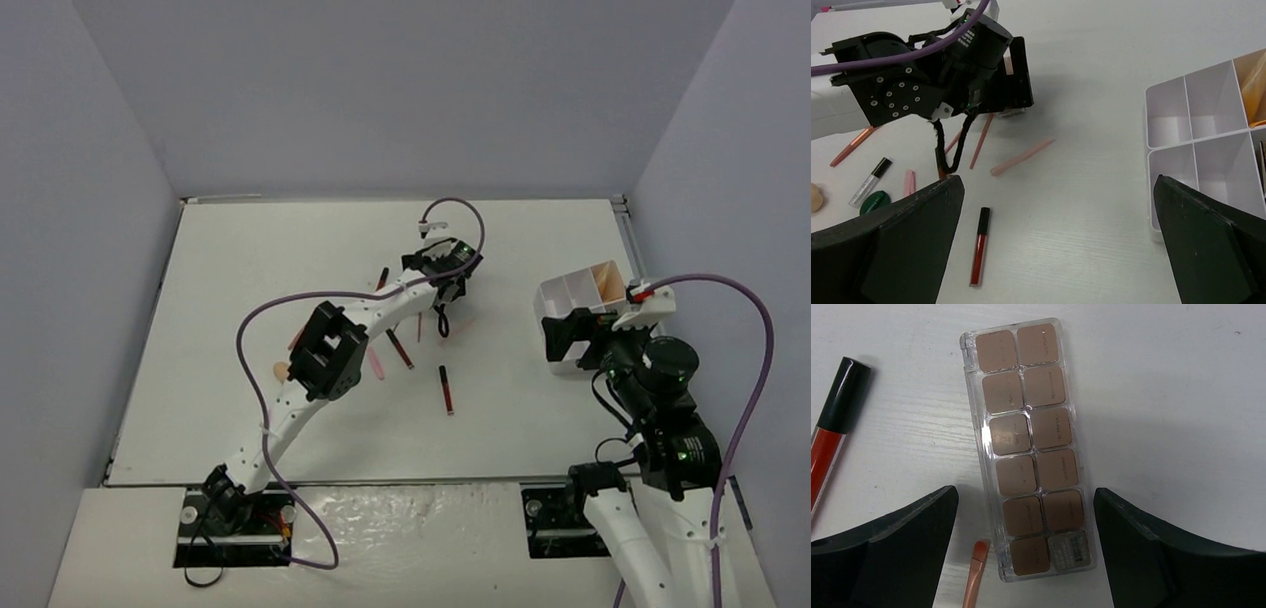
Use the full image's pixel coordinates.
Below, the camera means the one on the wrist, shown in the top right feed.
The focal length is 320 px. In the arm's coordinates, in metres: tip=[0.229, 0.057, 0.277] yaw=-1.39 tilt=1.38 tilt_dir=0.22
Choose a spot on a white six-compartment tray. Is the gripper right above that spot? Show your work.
White six-compartment tray: at (1167, 118)
Spot straight below the gripper: (1108, 266)
Error right in the image ≈ 0.100 m
Error up in the image ≈ 0.196 m
Image right, in the arm's axes = (cos(yaw), sin(yaw)) = (cos(-1.39), sin(-1.39)) = (0.180, -0.984)
Image up, in the arm's axes = (-sin(yaw), cos(yaw)) = (0.984, 0.180)
Move = error right × image right + error up × image up = 0.100 × (0.180, -0.984) + 0.196 × (0.984, 0.180) = (0.211, -0.063) m
Target = tip + move = (0.229, 0.057) + (0.211, -0.063) = (0.440, -0.006) m
Distance to move = √(0.211² + (-0.063)²) = 0.220 m
Lined up (within 0.02 m)? 0.220 ≥ 0.02, so no
